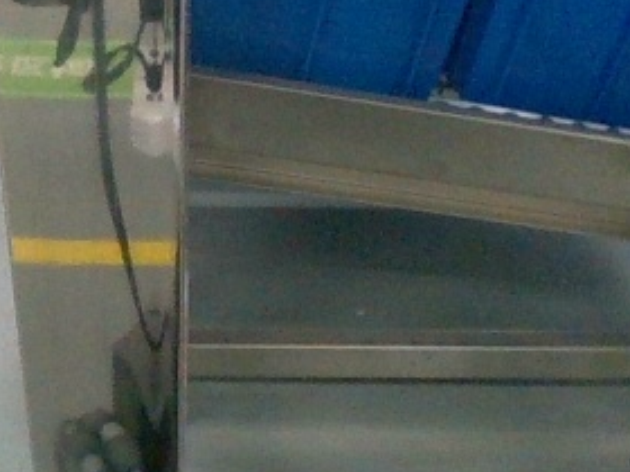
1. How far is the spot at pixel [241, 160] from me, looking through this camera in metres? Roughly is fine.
0.86 m
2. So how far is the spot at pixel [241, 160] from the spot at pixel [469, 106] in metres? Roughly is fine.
0.23 m
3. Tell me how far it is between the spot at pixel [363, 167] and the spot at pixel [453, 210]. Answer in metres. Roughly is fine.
0.10 m
